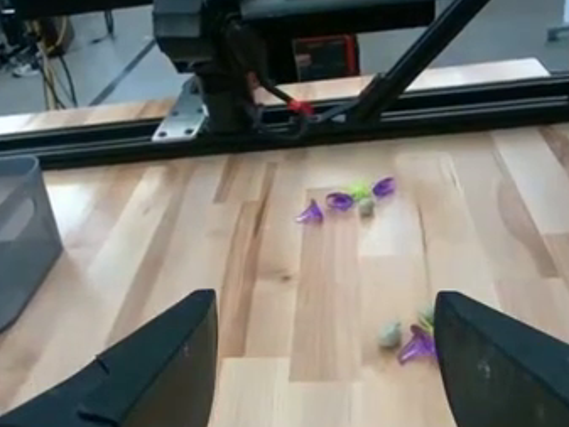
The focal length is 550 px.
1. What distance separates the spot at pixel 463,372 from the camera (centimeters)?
9.2
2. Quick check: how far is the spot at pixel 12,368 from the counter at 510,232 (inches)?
14.4
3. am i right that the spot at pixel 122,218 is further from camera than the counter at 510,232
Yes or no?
Yes.
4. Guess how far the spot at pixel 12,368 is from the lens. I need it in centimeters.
36.3
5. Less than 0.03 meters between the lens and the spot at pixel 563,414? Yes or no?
No.
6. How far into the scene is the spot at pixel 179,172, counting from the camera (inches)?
22.1
